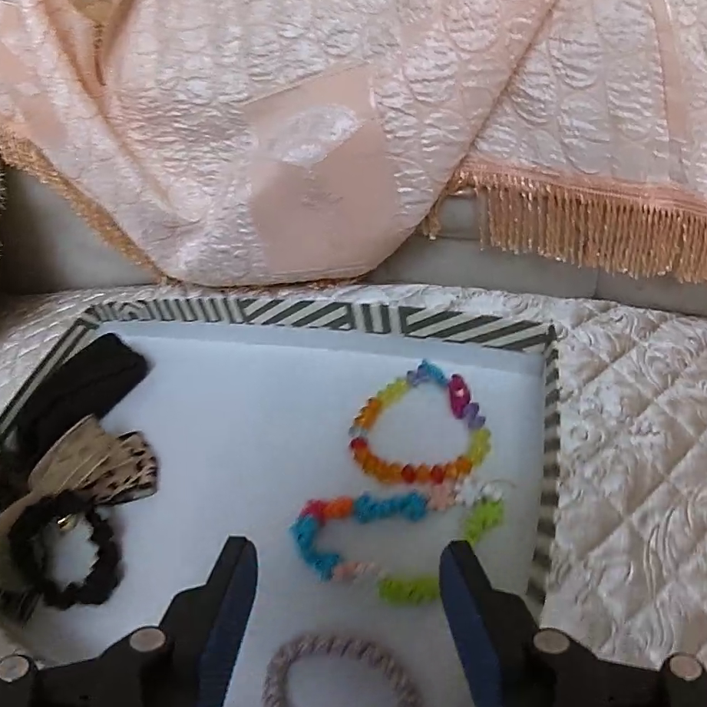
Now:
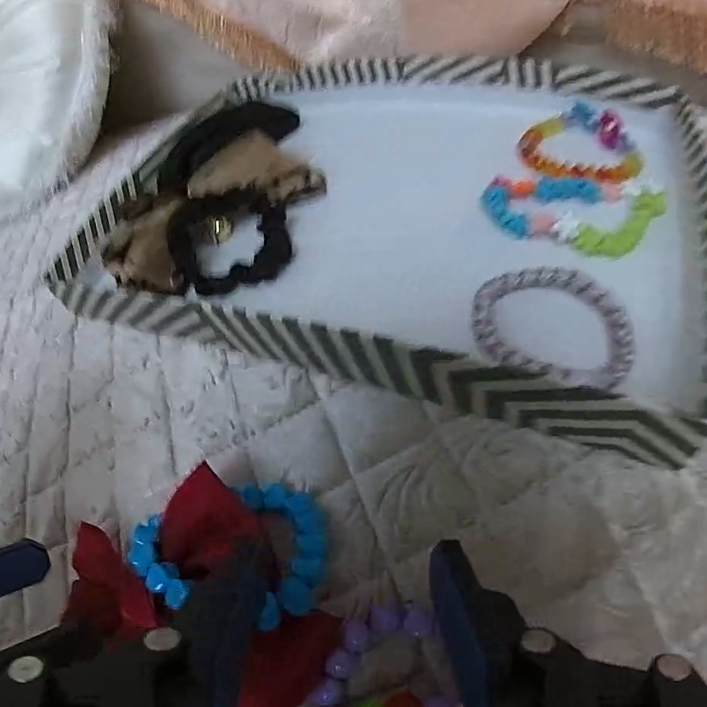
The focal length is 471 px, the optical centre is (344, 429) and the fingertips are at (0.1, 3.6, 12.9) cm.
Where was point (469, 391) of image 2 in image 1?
out of view
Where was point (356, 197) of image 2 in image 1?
[186, 495]
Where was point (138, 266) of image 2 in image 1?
out of view
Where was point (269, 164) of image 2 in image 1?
[102, 456]
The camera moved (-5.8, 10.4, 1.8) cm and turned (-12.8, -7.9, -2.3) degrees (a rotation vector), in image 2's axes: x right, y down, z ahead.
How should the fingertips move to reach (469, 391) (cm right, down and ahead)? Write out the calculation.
In image 1: out of view, so can't triangulate
Depth by eye ~ 14.1 cm
Right of the camera = (x - centre x) * depth / focal length = (469 - 344) * 14.1 / 471 = 3.7 cm
Down from the camera = (y - centre y) * depth / focal length = (391 - 429) * 14.1 / 471 = -1.1 cm
Offset = (right, down, depth) - fingertips = (3.7, -1.1, 14.1) - (0.1, 3.6, 12.9) = (3.6, -4.7, 1.2) cm
Is that point where the fingertips would close? no
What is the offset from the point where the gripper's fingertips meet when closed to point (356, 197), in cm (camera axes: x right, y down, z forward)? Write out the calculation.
In image 1: (186, 495)
Lens distortion: too large to triangulate
Depth by eye ~ 22.6 cm
Right of the camera ~ 0.6 cm
Down from the camera ~ -12.2 cm
Offset = (right, down, depth) - fingertips = (0.6, -12.2, 22.6) - (0.1, 3.6, 12.9) = (0.5, -15.8, 9.7) cm
Is that point where the fingertips would close? no
